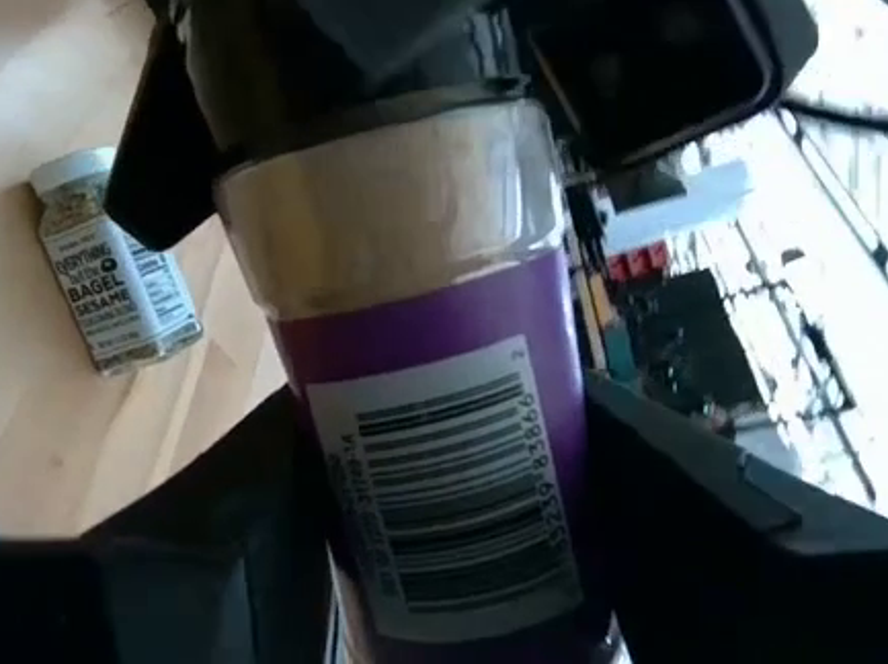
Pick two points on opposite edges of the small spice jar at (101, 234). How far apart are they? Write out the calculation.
Real span ≈ 10.4 cm
Endpoints: (67, 156), (155, 359)
Span in the image = √((155 − 67)² + (359 − 156)²) = 221 px
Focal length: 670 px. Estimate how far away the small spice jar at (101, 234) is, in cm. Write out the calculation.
Depth = focal length × real span ÷ span in the image = 670 × 10.4 ÷ 221 = 31.5 cm
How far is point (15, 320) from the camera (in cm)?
29.9
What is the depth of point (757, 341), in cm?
373.5
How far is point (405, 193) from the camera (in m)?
0.07
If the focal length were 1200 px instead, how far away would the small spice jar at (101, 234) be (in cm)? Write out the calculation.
Depth = focal length × real span ÷ span in the image = 1200 × 10.4 ÷ 221 = 56.5 cm
